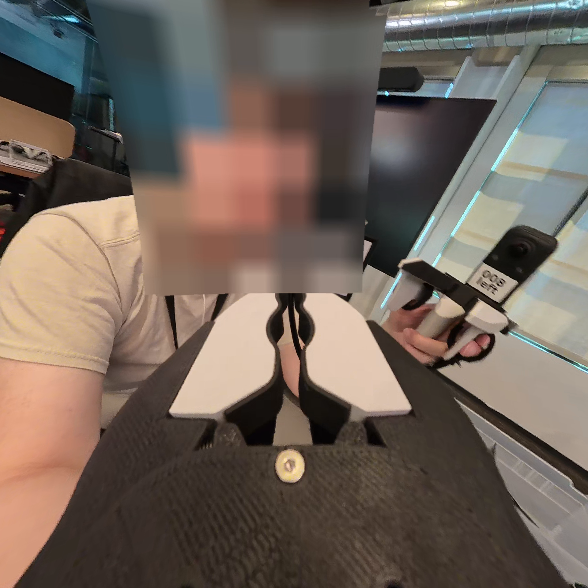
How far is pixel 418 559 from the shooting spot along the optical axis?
3.9 centimetres

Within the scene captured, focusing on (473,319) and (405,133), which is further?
(405,133)

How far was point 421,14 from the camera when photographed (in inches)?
80.30

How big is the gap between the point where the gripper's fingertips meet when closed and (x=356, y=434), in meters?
0.10

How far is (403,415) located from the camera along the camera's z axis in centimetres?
6.4

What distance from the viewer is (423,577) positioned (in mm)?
38

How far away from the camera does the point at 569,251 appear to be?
207.5 cm

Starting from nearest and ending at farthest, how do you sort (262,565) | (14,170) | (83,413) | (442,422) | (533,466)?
1. (262,565)
2. (442,422)
3. (83,413)
4. (533,466)
5. (14,170)

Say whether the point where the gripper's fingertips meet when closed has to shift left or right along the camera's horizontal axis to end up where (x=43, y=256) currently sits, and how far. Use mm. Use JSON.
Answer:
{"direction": "left", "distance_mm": 267}

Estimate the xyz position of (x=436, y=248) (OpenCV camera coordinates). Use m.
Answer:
(1.540, -0.487, 2.660)

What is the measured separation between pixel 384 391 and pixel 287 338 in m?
0.44

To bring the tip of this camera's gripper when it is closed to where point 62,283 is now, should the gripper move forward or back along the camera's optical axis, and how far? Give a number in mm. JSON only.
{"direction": "forward", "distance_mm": 120}

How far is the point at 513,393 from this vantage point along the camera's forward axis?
227.7 centimetres

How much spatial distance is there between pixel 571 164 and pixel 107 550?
129.86 inches

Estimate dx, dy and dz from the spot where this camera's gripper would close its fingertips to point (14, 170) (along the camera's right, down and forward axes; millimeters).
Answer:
(-1358, -593, 1054)

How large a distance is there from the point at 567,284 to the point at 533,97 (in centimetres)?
165.2

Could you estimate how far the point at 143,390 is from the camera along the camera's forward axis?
7.0 centimetres

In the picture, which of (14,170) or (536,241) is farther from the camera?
(14,170)

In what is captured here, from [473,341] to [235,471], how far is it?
0.25 m

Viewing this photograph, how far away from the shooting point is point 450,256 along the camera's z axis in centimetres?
261.2

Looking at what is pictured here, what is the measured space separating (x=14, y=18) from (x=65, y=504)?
6626 millimetres

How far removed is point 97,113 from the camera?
394.2 centimetres

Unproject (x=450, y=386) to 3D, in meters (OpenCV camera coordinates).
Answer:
(1.625, 0.965, 2.569)

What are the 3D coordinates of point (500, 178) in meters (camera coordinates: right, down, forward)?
(1.968, -1.099, 2.351)

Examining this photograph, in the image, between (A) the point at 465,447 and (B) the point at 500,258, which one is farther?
(B) the point at 500,258

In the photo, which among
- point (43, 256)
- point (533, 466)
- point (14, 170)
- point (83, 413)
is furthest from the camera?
point (14, 170)
